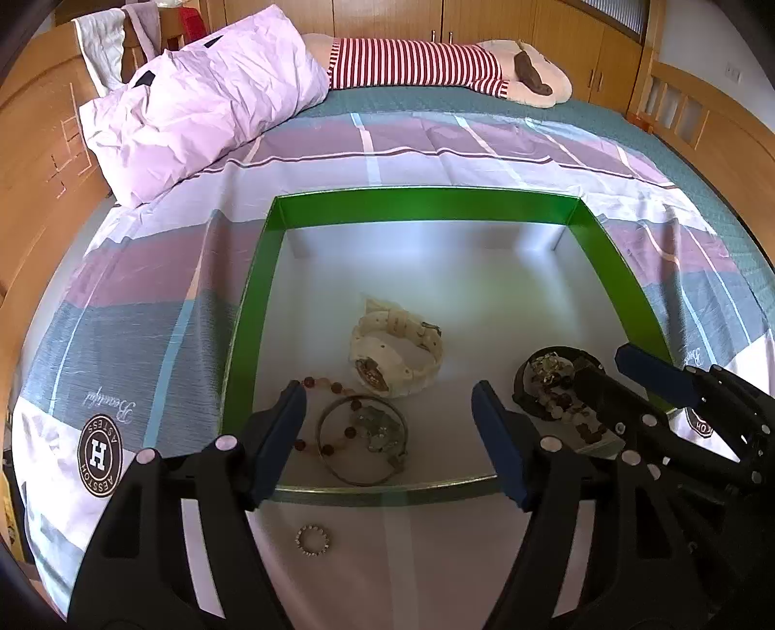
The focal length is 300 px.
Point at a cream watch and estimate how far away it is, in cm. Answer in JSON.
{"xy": [395, 356], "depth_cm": 17.5}
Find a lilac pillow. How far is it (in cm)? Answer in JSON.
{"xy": [203, 106], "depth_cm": 35.2}
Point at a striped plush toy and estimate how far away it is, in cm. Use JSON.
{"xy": [436, 63], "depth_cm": 64.9}
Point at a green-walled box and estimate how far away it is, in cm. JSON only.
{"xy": [252, 310], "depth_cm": 17.0}
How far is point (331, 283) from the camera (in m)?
0.257
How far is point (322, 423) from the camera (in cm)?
18.6
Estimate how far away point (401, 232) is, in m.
0.255
